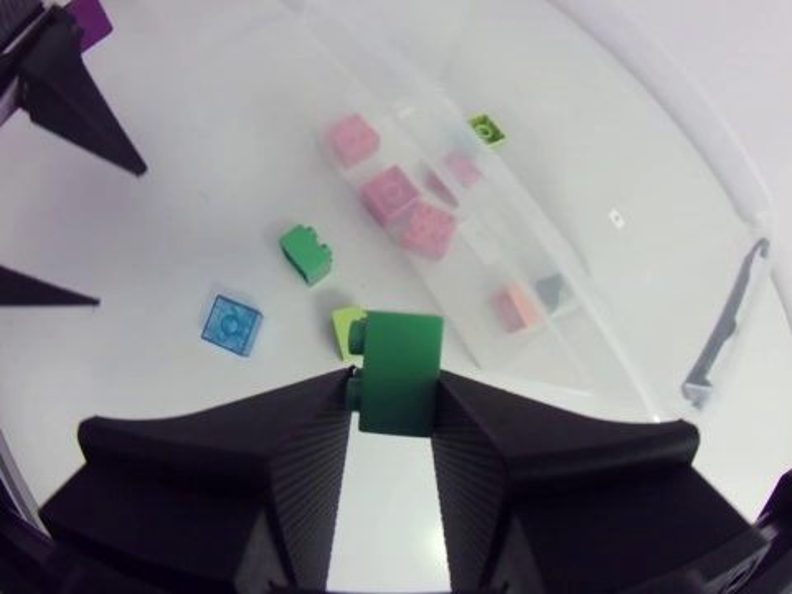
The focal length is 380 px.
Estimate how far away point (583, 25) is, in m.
0.43
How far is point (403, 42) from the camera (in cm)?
24.4
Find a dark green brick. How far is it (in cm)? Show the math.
Position in the image: (400, 372)
Opposite edges: (359, 371), (437, 376)
Apparent size = √((437 - 359)² + (376 - 371)²) = 78 px
Physical size ≈ 2.0 cm
Depth = focal length · physical size / apparent size = 380 · 2.0 / 78 = 9.7 cm
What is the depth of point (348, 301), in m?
0.26
